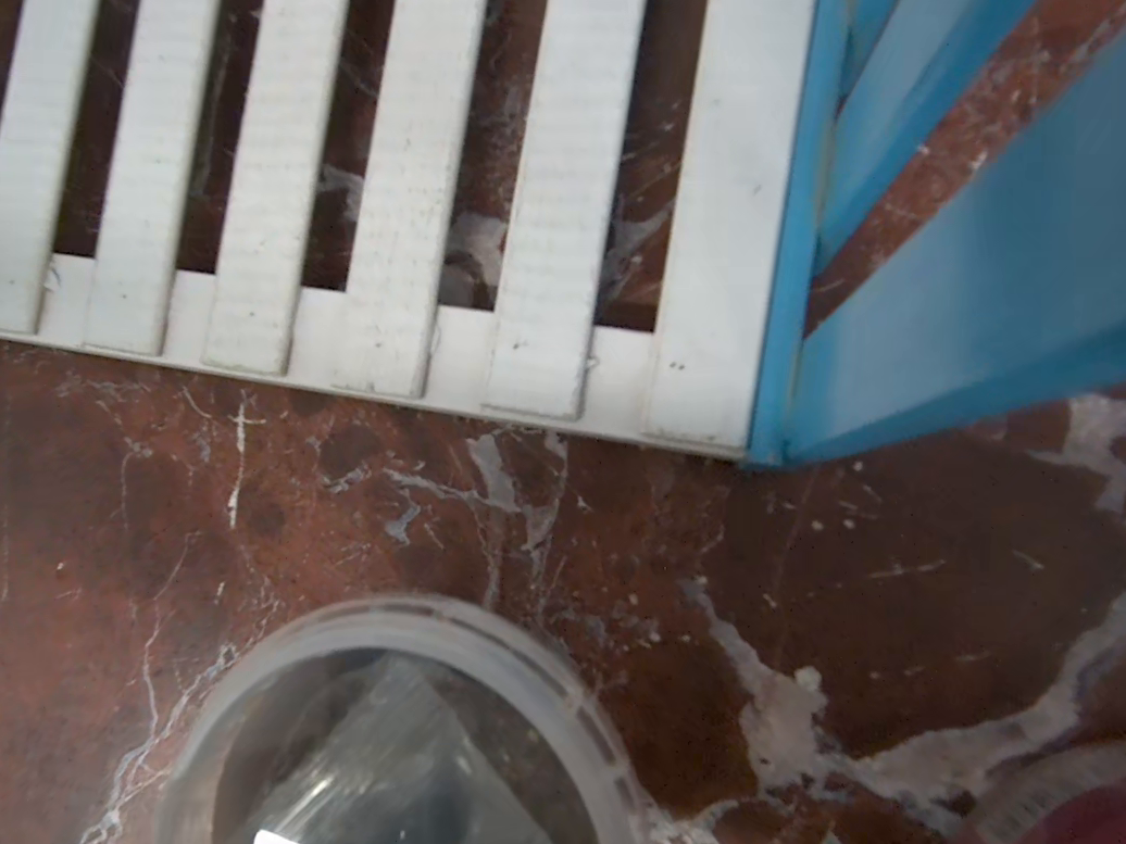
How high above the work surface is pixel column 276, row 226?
1.9 cm.
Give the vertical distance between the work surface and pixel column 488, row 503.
0.0 cm.
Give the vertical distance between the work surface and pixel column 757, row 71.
1.9 cm.
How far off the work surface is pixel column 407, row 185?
1.9 cm.
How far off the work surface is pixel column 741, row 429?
1.9 cm.
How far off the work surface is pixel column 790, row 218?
2.0 cm.
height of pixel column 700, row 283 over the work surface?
1.9 cm.
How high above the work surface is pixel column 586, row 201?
1.9 cm.
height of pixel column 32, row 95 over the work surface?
1.9 cm.
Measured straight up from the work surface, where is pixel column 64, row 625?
0.0 cm.
